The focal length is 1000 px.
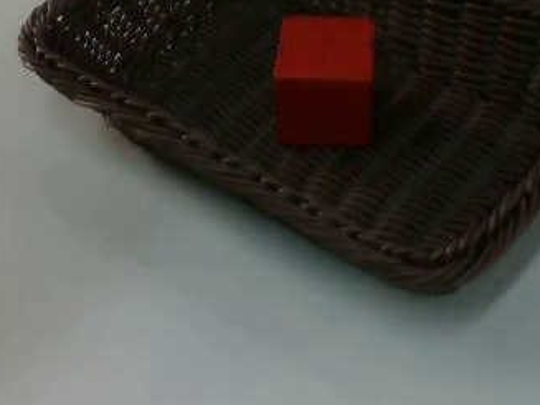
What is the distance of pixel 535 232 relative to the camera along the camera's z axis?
1.662 feet

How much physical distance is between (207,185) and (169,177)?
0.074ft

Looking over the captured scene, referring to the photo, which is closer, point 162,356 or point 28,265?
point 162,356

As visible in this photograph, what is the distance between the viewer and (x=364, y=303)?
485 millimetres

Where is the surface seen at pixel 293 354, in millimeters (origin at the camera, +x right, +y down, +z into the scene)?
(11, 71, 467)

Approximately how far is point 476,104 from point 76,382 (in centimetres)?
26.1

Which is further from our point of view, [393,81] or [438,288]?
[393,81]

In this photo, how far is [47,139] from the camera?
1.907ft

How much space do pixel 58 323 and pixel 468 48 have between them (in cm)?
26.4

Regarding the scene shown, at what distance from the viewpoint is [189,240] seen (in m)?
0.521

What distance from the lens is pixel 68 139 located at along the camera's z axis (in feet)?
1.902

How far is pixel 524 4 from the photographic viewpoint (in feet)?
1.731

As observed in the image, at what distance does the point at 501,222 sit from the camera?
432 millimetres

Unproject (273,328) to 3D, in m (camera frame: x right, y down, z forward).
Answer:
(0.002, 0.060, 0.479)

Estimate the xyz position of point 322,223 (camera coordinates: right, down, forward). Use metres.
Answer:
(0.023, 0.009, 0.441)

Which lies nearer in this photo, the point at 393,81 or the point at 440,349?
the point at 440,349

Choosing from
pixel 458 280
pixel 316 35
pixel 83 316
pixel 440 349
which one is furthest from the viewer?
pixel 316 35

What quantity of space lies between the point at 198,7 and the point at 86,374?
0.256m

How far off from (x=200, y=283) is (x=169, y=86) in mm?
138

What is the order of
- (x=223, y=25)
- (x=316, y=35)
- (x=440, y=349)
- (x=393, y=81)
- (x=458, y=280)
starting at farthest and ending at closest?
(x=223, y=25) → (x=393, y=81) → (x=316, y=35) → (x=440, y=349) → (x=458, y=280)

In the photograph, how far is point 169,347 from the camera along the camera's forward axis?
476mm

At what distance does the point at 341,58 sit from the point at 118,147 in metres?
0.142

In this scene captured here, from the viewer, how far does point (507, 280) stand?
19.17 inches
